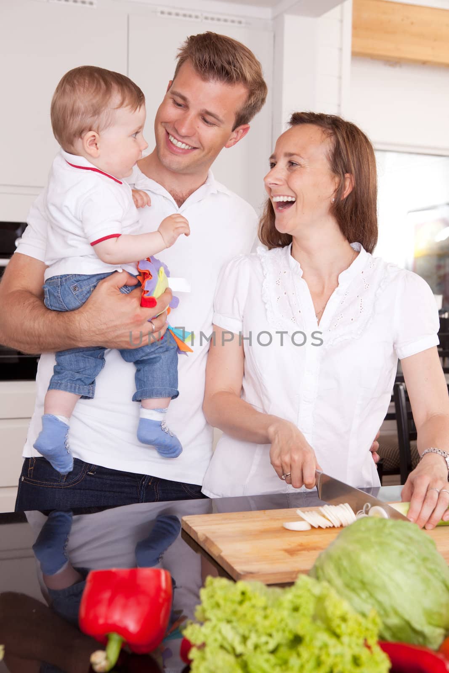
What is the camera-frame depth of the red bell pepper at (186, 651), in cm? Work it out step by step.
Edge pixels: (186, 638), (184, 663)
True size parallel to the image plane ≈ 2.5 cm
Apparent size = √((186 − 184)² + (663 − 638)²) = 25 px
Focal length ≈ 660 px
Distance from the camera = focal length × true size ÷ apparent size = 660 × 2.5 ÷ 25 = 66.0 cm
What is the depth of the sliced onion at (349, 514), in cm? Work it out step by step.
Edge pixels: (346, 503), (350, 524)
True size parallel to the image plane ≈ 3.5 cm
Apparent size = √((350 − 346)² + (524 − 503)²) = 21 px
Distance from the camera = focal length × true size ÷ apparent size = 660 × 3.5 ÷ 21 = 110.0 cm
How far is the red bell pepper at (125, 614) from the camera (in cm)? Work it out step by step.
Edge pixels: (101, 570), (101, 672)
True size parallel to the image plane ≈ 9.8 cm
Apparent size = 672 − 570 = 102 px
Distance from the camera = focal length × true size ÷ apparent size = 660 × 9.8 ÷ 102 = 63.4 cm
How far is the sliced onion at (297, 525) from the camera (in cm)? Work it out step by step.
Edge pixels: (283, 526), (310, 526)
True size parallel to the image plane ≈ 4.4 cm
Apparent size = 310 − 283 = 27 px
Distance from the camera = focal length × true size ÷ apparent size = 660 × 4.4 ÷ 27 = 107.6 cm
